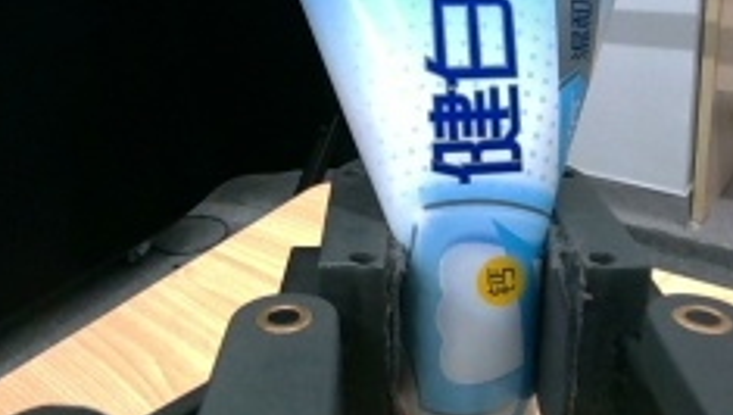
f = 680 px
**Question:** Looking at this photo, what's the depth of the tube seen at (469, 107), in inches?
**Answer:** 3.2 inches.

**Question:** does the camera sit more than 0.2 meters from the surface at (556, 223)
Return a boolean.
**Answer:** False

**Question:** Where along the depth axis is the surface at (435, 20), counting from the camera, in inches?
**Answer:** 3.1 inches.

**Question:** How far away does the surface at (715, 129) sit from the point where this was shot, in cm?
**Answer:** 141.1 centimeters.

